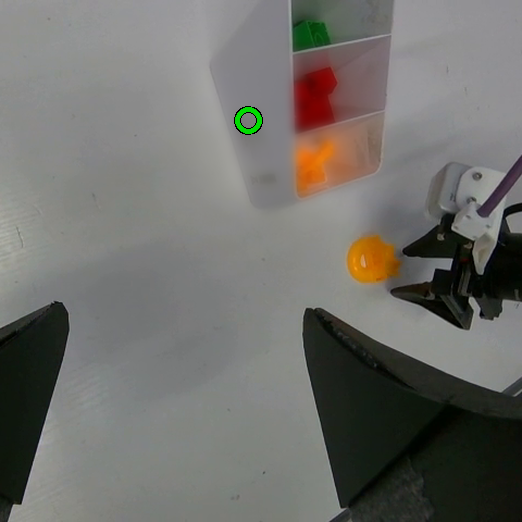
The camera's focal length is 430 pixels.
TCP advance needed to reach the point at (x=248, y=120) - 9.3 inches.
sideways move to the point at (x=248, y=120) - 1.7 inches to the right.
